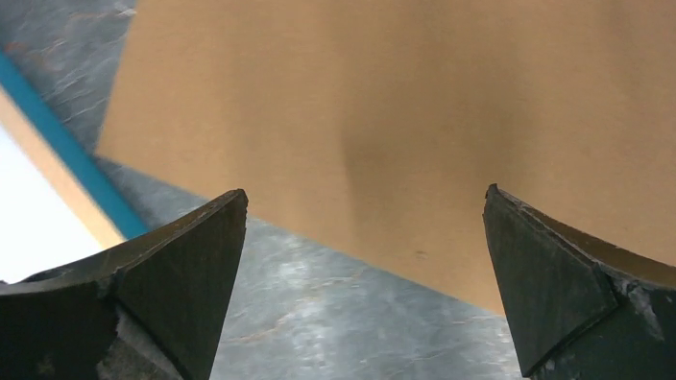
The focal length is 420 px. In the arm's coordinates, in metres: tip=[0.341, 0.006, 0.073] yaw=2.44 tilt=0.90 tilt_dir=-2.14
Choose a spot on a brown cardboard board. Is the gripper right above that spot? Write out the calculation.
Brown cardboard board: pixel (383, 63)
Going straight down, the gripper lands at: (385, 184)
Error right in the image ~ -0.001 m
Error up in the image ~ 0.061 m
Image right, in the arm's axes = (cos(yaw), sin(yaw)) = (cos(2.44), sin(2.44)) = (-0.764, 0.645)
Image up, in the arm's axes = (-sin(yaw), cos(yaw)) = (-0.645, -0.764)
Move = error right * image right + error up * image up = -0.001 * (-0.764, 0.645) + 0.061 * (-0.645, -0.764) = (-0.039, -0.047) m
New position = tip + move = (0.341, 0.006) + (-0.039, -0.047) = (0.302, -0.041) m
Length of the move = sqrt((-0.039)**2 + (-0.047)**2) = 0.061 m
Lined up (within 0.02 m)? 0.061 >= 0.02, so no
